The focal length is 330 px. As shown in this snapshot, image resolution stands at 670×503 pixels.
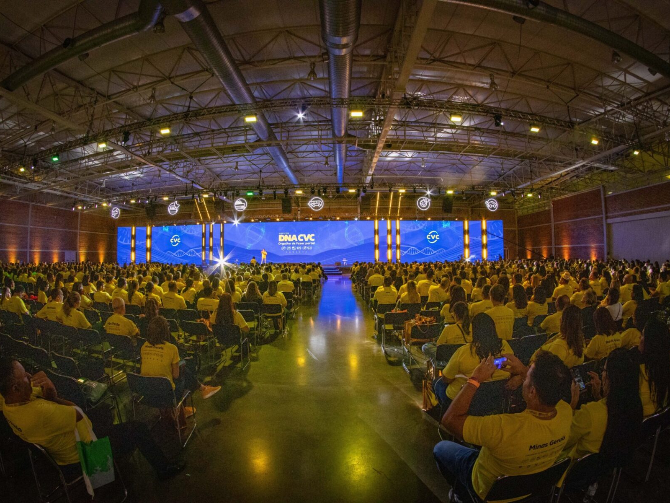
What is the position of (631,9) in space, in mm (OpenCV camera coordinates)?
(6930, -5660, 7780)

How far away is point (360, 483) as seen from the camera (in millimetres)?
2758

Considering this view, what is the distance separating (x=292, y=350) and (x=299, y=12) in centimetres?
760

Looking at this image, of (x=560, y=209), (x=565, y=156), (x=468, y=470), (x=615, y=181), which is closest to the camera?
(x=468, y=470)

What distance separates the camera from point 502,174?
21.7 metres

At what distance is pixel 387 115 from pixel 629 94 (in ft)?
29.2

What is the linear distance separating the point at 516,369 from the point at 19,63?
42.7 ft

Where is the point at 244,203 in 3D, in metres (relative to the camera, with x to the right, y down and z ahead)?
(-4.71, -2.48, 16.72)

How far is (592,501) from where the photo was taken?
258 centimetres

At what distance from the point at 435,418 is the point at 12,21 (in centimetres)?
1162

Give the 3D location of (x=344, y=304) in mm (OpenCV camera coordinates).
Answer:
(357, 2012, 12387)

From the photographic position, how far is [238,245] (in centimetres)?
2769

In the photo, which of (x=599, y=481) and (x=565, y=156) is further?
(x=565, y=156)

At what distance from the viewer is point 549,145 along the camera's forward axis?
50.8 feet

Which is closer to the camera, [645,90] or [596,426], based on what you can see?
[596,426]

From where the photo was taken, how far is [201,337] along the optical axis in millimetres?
6173

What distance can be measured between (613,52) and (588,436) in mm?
11204

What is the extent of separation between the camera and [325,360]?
5.97m

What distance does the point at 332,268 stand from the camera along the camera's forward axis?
26.8 metres

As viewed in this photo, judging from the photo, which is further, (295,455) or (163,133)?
(163,133)

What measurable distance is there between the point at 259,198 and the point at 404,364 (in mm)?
23460

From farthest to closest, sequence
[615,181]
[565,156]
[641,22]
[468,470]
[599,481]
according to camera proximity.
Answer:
[615,181] > [565,156] > [641,22] > [599,481] > [468,470]

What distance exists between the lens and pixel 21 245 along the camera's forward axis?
72.0 feet
